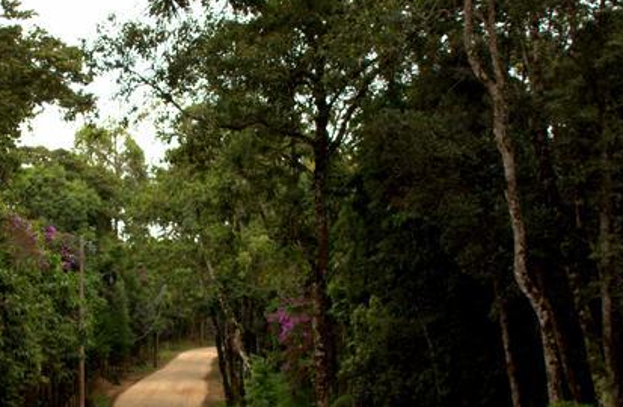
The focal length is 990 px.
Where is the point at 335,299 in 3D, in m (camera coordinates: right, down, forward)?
(0.58, 2.43, 25.36)

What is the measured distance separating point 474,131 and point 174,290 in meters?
35.0

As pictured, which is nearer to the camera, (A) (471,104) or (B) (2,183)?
(A) (471,104)

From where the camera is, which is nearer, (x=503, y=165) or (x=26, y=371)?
(x=503, y=165)

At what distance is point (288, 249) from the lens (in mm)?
21699

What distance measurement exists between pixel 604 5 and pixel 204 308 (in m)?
37.3

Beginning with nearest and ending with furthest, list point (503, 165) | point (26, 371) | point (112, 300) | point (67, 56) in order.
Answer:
1. point (503, 165)
2. point (67, 56)
3. point (26, 371)
4. point (112, 300)

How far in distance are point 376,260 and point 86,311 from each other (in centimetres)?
2672

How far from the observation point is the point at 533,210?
655 inches

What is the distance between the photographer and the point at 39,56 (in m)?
19.6

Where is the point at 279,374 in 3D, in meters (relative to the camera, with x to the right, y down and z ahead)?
(-1.28, 6.95, 40.24)

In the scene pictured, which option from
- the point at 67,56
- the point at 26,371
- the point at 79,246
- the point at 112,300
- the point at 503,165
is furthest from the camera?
the point at 112,300

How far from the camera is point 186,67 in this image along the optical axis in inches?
740

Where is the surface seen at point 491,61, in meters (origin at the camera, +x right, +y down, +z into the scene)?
(2.73, -2.19, 16.53)

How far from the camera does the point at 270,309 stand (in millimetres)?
35955

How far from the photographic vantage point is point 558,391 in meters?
14.4

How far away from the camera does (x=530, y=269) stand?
15.6m

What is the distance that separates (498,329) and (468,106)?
4366 mm

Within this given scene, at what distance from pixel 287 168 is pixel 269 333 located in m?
27.6

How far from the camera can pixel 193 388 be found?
5645cm

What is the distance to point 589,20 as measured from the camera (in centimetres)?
1586

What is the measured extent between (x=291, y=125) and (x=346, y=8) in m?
2.59
